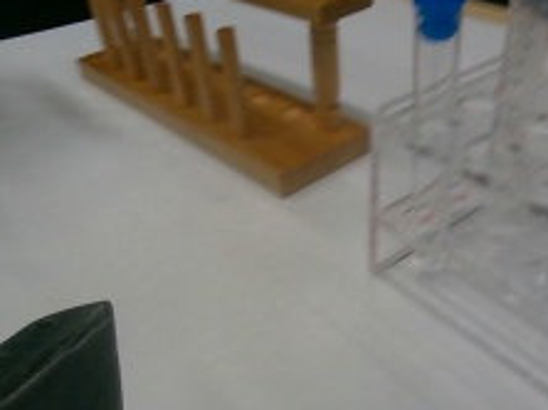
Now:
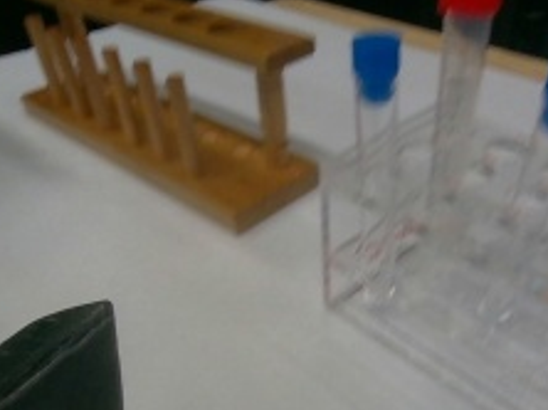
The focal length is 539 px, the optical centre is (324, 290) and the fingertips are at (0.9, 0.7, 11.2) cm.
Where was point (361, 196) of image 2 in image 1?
[415, 147]
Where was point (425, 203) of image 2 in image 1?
[486, 162]
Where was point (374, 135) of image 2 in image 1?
[432, 84]
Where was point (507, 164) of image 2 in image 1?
out of view
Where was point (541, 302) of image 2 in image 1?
out of view
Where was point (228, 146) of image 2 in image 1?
[278, 109]
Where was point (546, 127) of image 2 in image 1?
out of view
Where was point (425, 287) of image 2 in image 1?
[482, 254]
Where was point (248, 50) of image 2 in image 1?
[302, 2]
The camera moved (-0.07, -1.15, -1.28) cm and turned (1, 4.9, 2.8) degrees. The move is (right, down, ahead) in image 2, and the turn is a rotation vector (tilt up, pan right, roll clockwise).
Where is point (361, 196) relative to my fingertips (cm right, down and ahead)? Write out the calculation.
Match in image 1: (415, 147)
Lens distortion: small
Corrected for the turn = (415, 147) rotated by (-1, -4.9, -2.8) degrees = (361, 155)
Shift in y = 155 - 196 = -41 px
Pixels from centre = 155 - 290 = -135 px
Depth = (focal length * move down - pixels from centre * move ahead) / shift = (539 * (-1.15) - (-135) * (-1.28)) / (-41) = (-619.85 - 172.8) / (-41) = -792.65 / (-41) = 19.3 cm
Right of the camera = (x - centre x) * depth / focal length = (361 - 324) * 19.3 / 539 = 1.3 cm
Down from the camera = (y - centre y) * depth / focal length = (196 - 290) * 19.3 / 539 = -3.4 cm
From the fingertips = (right, down, depth) - fingertips = (1.3, -3.4, 19.3) - (0.9, 0.7, 11.2) = (0.4, -4.1, 8.1) cm
Between the fingers? no
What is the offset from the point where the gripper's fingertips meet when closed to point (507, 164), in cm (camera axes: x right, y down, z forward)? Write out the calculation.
Match in image 1: out of view, so can't triangulate
Depth by eye: about 20.4 cm
Right of the camera = (x - centre x) * depth / focal length = (507 - 324) * 20.4 / 539 = 6.9 cm
Down from the camera = (y - centre y) * depth / focal length = (164 - 290) * 20.4 / 539 = -4.8 cm
From the fingertips = (right, down, depth) - fingertips = (6.9, -4.8, 20.4) - (0.9, 0.7, 11.2) = (6.0, -5.5, 9.2) cm
Between the fingers? no
